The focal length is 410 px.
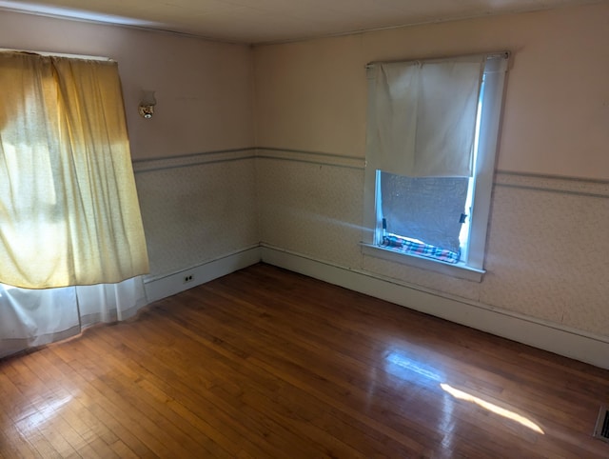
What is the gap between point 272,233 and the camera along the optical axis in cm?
440

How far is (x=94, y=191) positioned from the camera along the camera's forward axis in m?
2.95

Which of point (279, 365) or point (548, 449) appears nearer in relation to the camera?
point (548, 449)

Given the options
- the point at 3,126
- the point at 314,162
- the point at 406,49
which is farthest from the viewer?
the point at 314,162

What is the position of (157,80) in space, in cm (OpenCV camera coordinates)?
(-119, -121, 331)

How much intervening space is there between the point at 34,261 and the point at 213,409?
1593 millimetres

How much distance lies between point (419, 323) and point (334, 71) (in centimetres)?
221

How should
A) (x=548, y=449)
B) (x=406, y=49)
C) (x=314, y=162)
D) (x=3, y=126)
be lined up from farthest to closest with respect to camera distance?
(x=314, y=162) > (x=406, y=49) > (x=3, y=126) > (x=548, y=449)

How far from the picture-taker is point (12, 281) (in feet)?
8.82

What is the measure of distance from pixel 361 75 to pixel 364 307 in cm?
193

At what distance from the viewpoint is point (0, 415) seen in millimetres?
2289

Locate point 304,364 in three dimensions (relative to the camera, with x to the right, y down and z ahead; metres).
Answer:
(0.00, 0.90, 2.74)

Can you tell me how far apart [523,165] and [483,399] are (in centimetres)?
153

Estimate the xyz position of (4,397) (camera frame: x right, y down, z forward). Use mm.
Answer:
(-1787, 1000, 2432)

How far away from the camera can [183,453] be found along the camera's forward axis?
203cm

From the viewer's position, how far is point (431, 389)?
250 centimetres

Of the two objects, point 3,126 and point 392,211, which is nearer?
point 3,126

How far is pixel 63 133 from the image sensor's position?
2734 millimetres

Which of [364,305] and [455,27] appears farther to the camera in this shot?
[364,305]

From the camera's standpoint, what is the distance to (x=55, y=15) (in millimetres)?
2658

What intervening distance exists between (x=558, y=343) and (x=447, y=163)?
1.46m

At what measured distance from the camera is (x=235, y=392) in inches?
97.0

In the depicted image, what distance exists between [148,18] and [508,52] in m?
2.39
